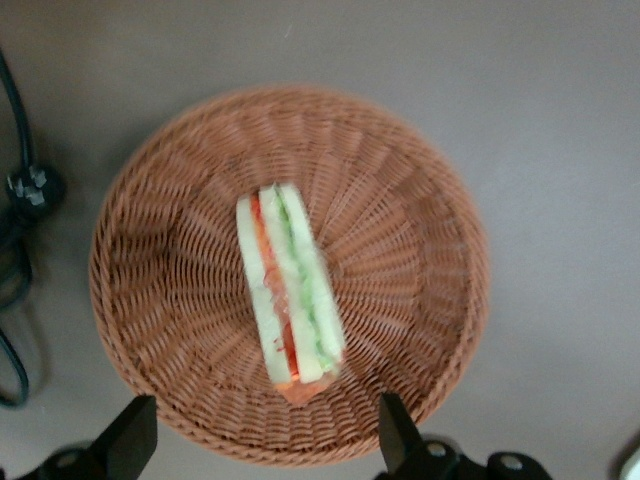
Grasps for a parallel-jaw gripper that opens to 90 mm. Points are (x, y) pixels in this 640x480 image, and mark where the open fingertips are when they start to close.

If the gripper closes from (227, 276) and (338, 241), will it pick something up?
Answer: Yes

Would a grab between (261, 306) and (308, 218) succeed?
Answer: No

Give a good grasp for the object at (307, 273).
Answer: [[239, 300], [342, 273]]

